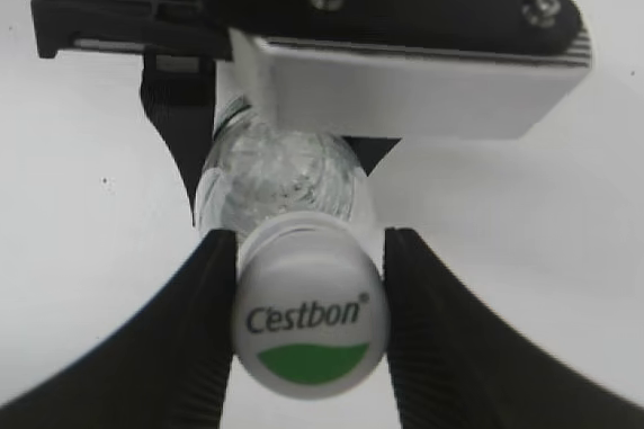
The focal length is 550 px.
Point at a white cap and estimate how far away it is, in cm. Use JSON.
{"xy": [311, 318], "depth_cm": 10.1}
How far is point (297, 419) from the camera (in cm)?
31.2
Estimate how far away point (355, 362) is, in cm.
10.3
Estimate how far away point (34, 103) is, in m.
0.253
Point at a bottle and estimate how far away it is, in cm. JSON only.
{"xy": [296, 346], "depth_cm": 10.2}
